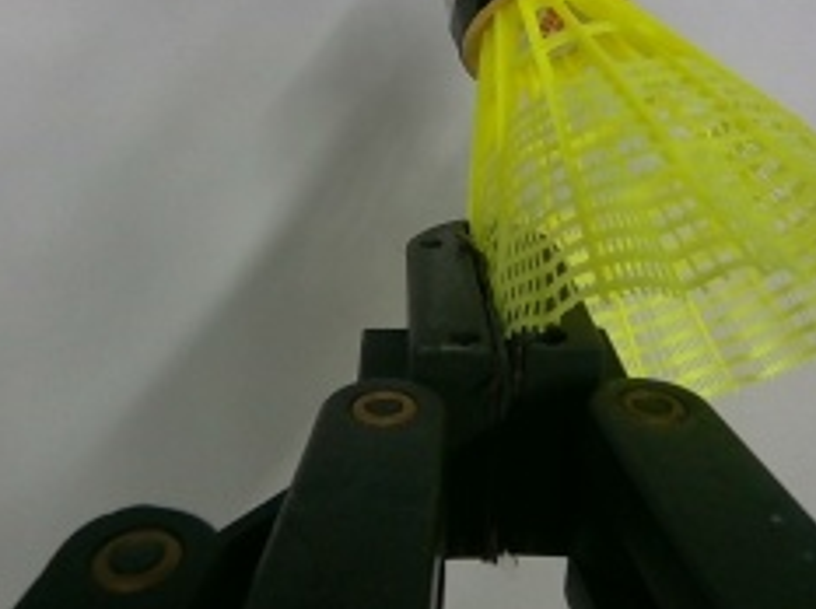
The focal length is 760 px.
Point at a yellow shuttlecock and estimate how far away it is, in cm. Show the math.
Pixel: (674, 211)
Opposite edges: (514, 330), (734, 76)
Size in pixels = √((734 - 514)² + (330 - 76)²) = 336 px
True size ≈ 4.0 cm
Distance = focal length · true size / size in pixels = 760 · 4.0 / 336 = 9.0 cm
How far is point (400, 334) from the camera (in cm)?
9.7
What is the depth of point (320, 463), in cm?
6.7
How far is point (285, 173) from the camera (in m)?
0.159
